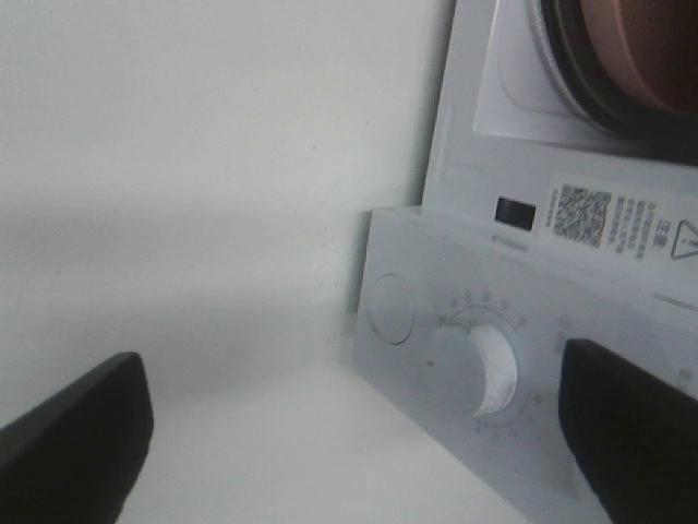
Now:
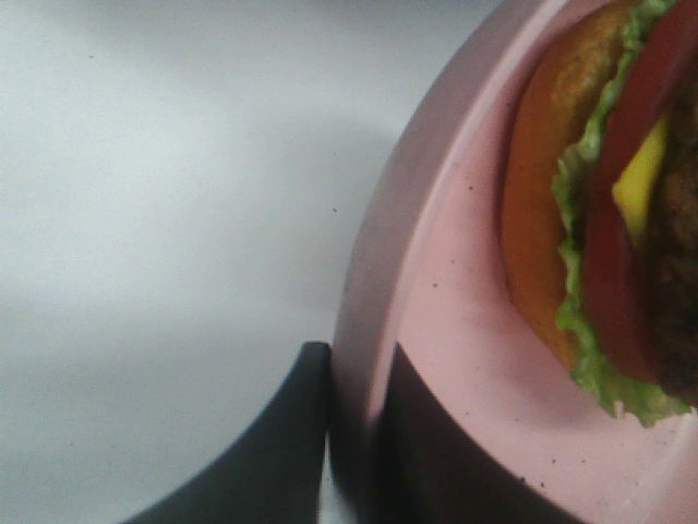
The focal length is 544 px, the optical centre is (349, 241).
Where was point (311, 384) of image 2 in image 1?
on the gripper
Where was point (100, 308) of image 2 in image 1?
[24, 129]
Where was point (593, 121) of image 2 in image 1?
out of view
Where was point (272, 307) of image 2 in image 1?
[220, 122]
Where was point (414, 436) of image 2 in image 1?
on the gripper
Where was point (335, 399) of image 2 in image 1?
on the gripper
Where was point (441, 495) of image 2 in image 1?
on the gripper
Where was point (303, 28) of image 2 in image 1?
out of view
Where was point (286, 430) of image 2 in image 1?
on the gripper
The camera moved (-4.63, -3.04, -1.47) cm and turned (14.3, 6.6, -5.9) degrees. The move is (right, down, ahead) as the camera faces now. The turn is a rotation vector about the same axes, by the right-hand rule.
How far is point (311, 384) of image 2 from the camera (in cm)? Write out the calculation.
Match in image 1: it moves with the camera, so can't triangulate
Depth by eye ≈ 9.6 cm
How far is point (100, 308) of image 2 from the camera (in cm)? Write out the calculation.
Match in image 1: (24, 129)
Lens distortion: small
Without the rotation = (24, 129) rotated by (-14.3, -6.6, 5.9) degrees = (-49, 225)
Disparity in x = -49 - 100 = -149 px
Pixels from centre = -49 - 349 = -398 px
Depth = (focal length · move right - pixels from centre · move ahead) / disparity = (544 · (-4.63) - (-398) · (-1.47)) / (-149) = (-2518.72 - 585.06) / (-149) = -3103.78 / (-149) = 20.8 cm
